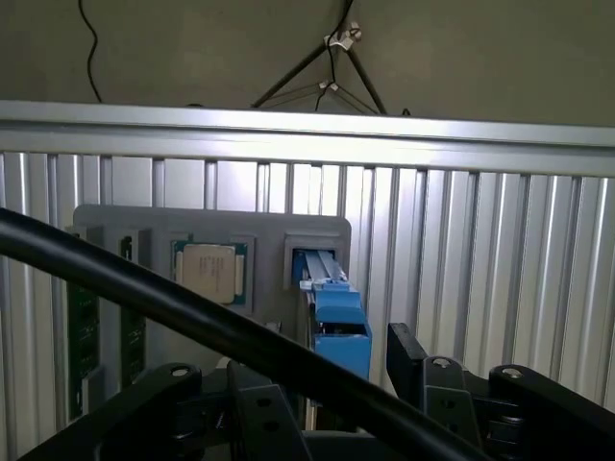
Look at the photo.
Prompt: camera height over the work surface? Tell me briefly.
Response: It's 28.8 cm up.

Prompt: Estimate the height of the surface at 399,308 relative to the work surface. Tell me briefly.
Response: Its height is 0.0 cm.

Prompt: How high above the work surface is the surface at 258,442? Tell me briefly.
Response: Its height is 22.3 cm.

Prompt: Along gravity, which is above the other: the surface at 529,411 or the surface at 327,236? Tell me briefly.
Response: It's the surface at 529,411.

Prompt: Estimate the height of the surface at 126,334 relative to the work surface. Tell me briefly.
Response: It's 2.7 cm up.

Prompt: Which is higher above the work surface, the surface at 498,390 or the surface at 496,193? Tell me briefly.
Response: It's the surface at 498,390.

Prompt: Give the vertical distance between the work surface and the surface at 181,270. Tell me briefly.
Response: It's 2.3 cm up.

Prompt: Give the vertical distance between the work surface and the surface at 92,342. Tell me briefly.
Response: Its height is 1.7 cm.

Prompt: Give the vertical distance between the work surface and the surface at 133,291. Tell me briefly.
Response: Its height is 22.6 cm.

